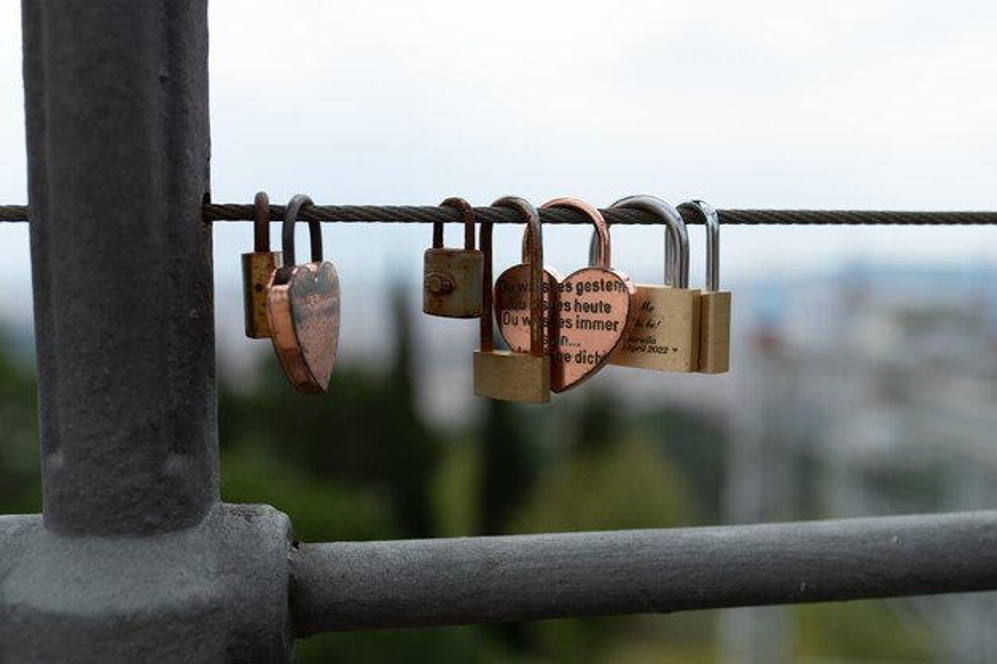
The tarnished copper heart @ (570,319): how wide (meters)? Just the number. 0.052
Find the depth of the heart-shaped padlock @ (304,309). Answer in meters. Just the number. 0.547
need width of the padlock @ (508,362)
Answer in meters. Just the number. 0.023
How long do you think the padlock shackle @ (527,258) is (meters)? Just the number. 0.057
How far does the tarnished copper heart @ (570,319) sit from the padlock shackle @ (527,258) (meters)? Just the number. 0.029
Work out how far the padlock shackle @ (527,258) is from the camera's viewpoint. Answer in meters. Just the number. 0.633
Ignore everything else; how wide is the padlock shackle @ (527,258) (meters)? Just the number. 0.021
